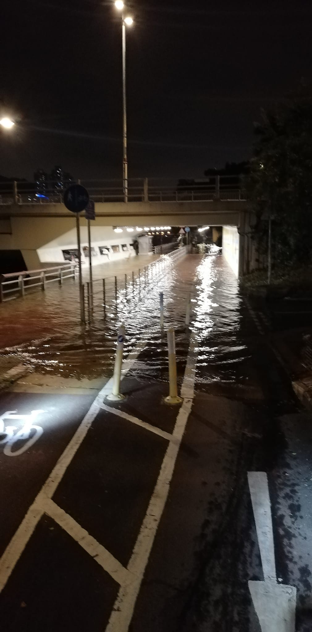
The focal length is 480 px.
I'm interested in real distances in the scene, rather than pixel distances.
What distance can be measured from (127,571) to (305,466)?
8.32ft

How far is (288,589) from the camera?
11.6 feet

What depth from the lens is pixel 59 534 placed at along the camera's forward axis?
4.13 m

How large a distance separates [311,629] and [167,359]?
274 inches

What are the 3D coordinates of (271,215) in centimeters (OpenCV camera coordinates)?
(458, -401, 1920)

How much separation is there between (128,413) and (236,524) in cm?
282

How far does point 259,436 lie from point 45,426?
2801mm

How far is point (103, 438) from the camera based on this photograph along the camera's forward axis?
6000 millimetres

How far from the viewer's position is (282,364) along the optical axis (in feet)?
31.5

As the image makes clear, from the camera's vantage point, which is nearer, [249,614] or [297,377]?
[249,614]

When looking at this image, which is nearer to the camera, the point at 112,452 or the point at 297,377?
the point at 112,452

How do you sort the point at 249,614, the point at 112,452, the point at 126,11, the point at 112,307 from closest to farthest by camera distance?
the point at 249,614 < the point at 112,452 < the point at 112,307 < the point at 126,11

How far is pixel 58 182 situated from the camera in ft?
75.6

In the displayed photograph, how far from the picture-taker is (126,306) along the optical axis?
55.6 feet

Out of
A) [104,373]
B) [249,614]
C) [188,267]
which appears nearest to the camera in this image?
[249,614]

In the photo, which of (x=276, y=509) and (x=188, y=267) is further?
(x=188, y=267)

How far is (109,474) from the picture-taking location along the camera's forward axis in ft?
16.9

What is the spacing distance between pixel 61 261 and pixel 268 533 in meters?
25.2

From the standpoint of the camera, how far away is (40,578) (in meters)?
3.63

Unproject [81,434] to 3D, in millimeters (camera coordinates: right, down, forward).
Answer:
(-946, 1513, 6145)

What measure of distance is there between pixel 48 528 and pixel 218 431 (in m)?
2.74

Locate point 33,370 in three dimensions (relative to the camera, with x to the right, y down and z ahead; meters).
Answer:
(-2.33, 1.03, 9.20)

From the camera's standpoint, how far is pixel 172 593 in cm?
348
